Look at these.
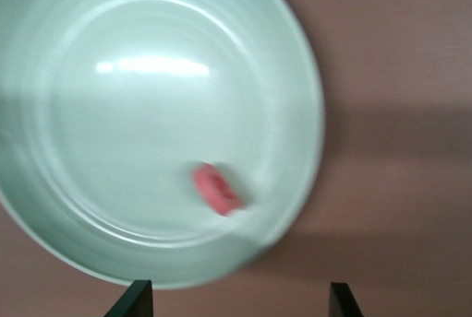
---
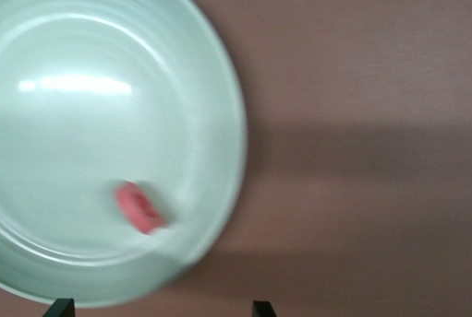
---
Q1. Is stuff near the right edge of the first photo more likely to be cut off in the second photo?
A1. No.

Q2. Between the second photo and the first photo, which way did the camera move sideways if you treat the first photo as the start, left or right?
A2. Right.

